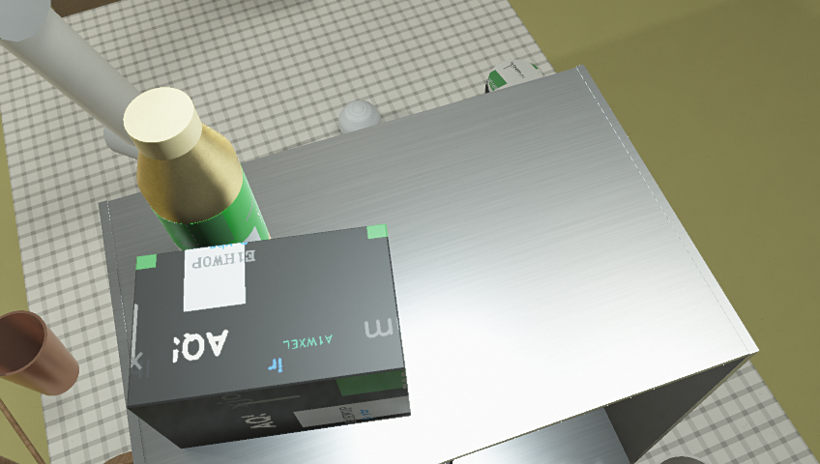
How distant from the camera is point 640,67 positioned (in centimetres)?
236.9

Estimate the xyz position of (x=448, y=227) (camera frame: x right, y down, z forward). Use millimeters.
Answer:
(23, -3, 425)

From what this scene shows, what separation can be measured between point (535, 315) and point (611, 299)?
1.74 inches

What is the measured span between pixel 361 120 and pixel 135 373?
2.664ft

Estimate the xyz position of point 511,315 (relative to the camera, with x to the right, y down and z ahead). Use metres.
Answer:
(0.056, 0.046, 0.396)

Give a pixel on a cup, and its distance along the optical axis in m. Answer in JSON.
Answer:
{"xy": [22, 348], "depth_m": 0.814}

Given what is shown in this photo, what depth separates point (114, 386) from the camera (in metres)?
0.953

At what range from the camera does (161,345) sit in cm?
31.4

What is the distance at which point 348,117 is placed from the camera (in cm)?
108.9

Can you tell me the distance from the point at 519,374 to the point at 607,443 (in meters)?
0.292

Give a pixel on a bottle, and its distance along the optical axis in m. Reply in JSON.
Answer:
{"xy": [190, 174], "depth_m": 0.322}

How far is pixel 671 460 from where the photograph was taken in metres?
0.805

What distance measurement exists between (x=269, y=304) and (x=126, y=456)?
68.7 cm

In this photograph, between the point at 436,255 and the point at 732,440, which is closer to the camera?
the point at 436,255

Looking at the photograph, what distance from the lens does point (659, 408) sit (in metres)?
0.518

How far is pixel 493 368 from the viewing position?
0.381 m

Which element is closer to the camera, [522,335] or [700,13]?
[522,335]

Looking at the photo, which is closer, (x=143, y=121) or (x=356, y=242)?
(x=143, y=121)

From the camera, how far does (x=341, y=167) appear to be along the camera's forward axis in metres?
0.449
